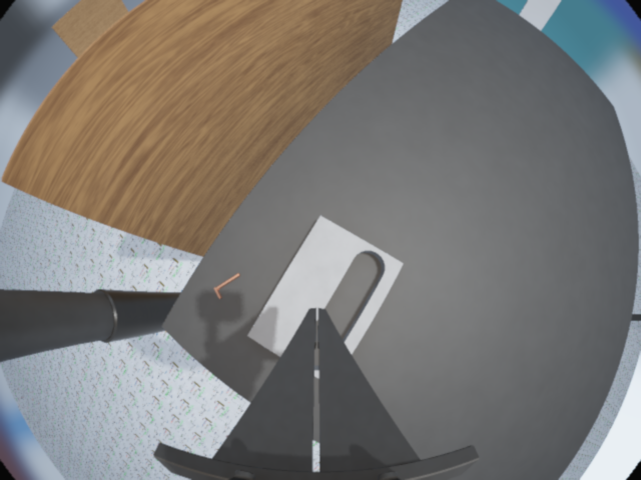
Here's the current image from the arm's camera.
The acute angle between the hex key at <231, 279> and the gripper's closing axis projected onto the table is 33 degrees.
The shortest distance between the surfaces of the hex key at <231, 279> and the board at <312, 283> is 5 cm.
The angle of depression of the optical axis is 79 degrees.
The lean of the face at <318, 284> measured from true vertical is 90 degrees.
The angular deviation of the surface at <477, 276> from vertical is 90 degrees.
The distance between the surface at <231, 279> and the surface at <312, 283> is 10 cm.
